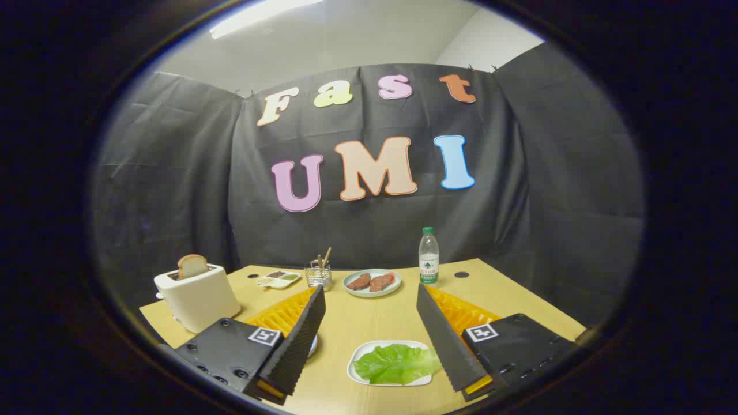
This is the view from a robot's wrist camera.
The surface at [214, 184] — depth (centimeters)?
approximately 80.3 centimeters
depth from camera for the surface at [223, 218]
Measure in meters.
approximately 0.877 meters
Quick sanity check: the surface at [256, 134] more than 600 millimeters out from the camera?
yes
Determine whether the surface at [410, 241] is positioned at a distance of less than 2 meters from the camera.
yes
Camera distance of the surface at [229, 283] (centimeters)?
approximately 38.0 centimeters
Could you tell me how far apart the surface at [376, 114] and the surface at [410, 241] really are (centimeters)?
approximately 79.6 centimeters
